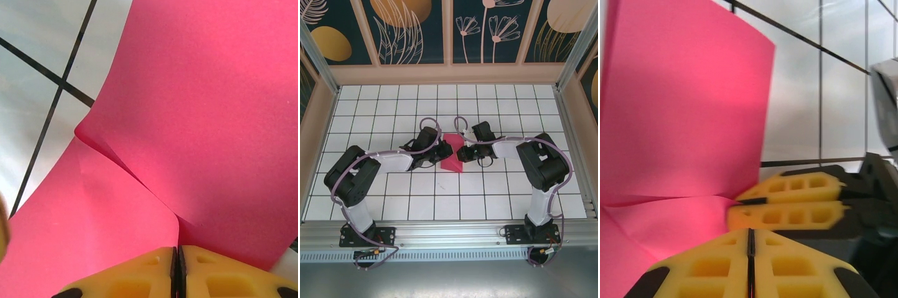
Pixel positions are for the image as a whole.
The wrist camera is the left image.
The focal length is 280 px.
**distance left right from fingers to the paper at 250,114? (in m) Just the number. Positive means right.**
+0.022

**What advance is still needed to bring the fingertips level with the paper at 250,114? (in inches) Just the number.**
0.6

